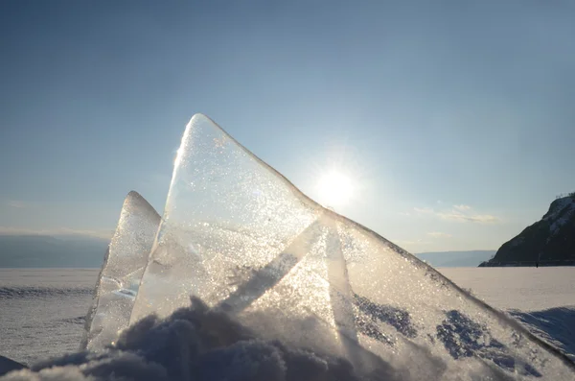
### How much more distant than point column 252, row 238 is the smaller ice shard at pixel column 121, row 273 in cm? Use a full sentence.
The smaller ice shard at pixel column 121, row 273 sits deeper in the scene than point column 252, row 238, by 27.6 centimeters.

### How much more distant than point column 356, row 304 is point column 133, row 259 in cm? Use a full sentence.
Point column 133, row 259 sits deeper in the scene than point column 356, row 304, by 39.4 centimeters.

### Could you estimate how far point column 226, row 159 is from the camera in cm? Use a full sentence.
Seen from the camera, point column 226, row 159 lies at a depth of 95.7 centimeters.

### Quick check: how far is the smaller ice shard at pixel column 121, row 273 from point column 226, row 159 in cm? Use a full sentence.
The vector from the smaller ice shard at pixel column 121, row 273 to point column 226, row 159 has a length of 44.4 centimeters.

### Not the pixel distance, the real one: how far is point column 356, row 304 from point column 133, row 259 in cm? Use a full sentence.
The estimated distance from point column 133, row 259 to point column 356, row 304 is 61.8 centimeters.

